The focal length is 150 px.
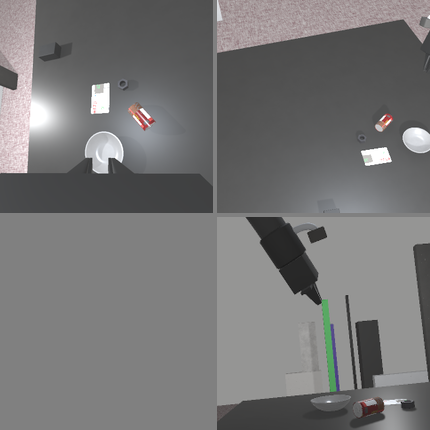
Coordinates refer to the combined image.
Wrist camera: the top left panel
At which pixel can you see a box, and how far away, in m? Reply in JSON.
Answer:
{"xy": [50, 52], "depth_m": 0.492}

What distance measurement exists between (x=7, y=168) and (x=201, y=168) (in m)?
1.63

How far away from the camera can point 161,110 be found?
0.35 metres

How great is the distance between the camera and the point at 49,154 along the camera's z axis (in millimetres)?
434

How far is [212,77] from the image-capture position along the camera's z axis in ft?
1.10

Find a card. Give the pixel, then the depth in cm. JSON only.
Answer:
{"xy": [100, 98], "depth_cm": 41.7}

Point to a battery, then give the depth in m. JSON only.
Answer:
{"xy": [141, 116], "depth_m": 0.333}

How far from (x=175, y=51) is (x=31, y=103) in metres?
0.47

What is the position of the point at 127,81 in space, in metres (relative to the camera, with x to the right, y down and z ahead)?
(0.052, -0.063, 0.387)

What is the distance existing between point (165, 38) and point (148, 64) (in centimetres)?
8.2

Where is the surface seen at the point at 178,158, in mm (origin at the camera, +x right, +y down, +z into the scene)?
(151, 109, 318)

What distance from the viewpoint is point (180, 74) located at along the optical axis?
359 mm

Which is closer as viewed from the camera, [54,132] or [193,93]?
[193,93]

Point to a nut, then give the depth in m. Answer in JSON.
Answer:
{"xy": [125, 86], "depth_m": 0.386}

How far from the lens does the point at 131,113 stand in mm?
349

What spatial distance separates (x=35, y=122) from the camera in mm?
482

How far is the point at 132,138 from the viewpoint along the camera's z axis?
1.185ft

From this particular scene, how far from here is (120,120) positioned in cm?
38.2

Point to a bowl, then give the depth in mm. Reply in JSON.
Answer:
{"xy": [103, 150], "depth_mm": 374}

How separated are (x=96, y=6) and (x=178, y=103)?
16.71 inches
